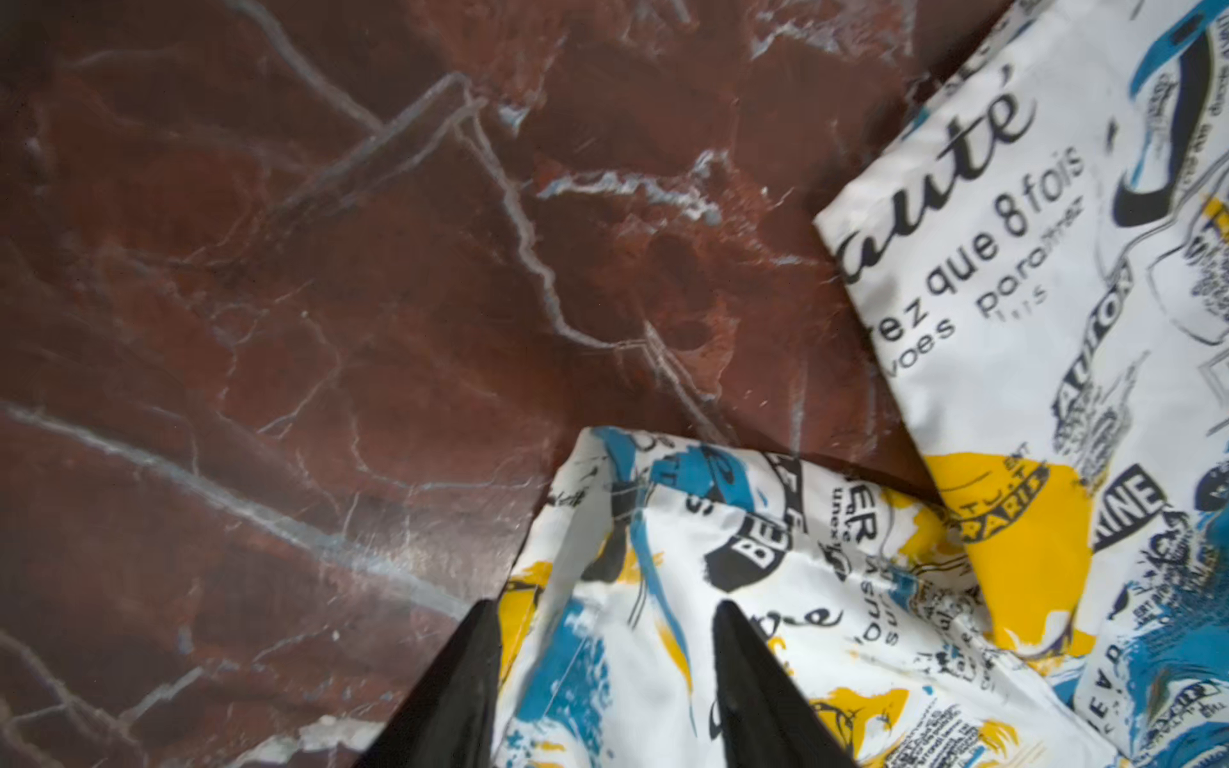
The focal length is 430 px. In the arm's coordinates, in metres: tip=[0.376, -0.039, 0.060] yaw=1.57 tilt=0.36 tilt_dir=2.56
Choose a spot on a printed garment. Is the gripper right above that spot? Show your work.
Printed garment: at (1026, 238)
Where the gripper would land: (576, 519)
Error right in the image ≈ 0.133 m
Error up in the image ≈ 0.084 m
Image right, in the arm's axes = (cos(yaw), sin(yaw)) = (cos(1.57), sin(1.57)) = (0.001, 1.000)
Image up, in the arm's axes = (-sin(yaw), cos(yaw)) = (-1.000, 0.001)
Move = error right · image right + error up · image up = 0.133 · (0.001, 1.000) + 0.084 · (-1.000, 0.001) = (-0.084, 0.133) m
New position = tip + move = (0.376, -0.039) + (-0.084, 0.133) = (0.292, 0.094) m
Distance to move = √((-0.084)² + 0.133²) = 0.157 m
Lined up (within 0.02 m)? 0.157 ≥ 0.02, so no
